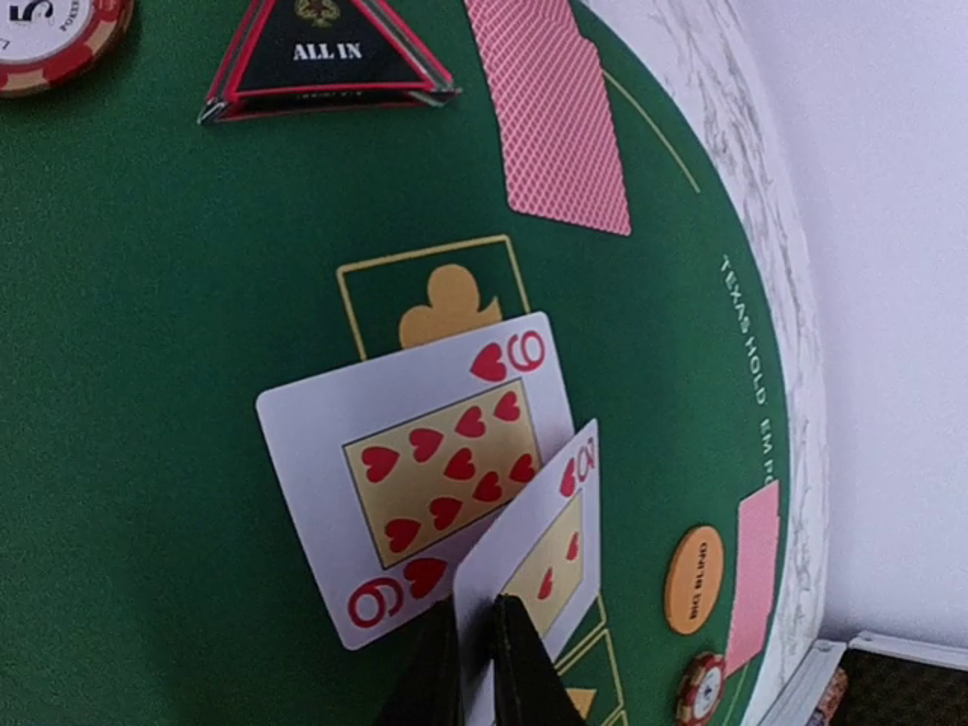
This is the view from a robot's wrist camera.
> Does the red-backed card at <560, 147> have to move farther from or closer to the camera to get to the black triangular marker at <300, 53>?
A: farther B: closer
B
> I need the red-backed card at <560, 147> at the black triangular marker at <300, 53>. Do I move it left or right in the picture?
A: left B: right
A
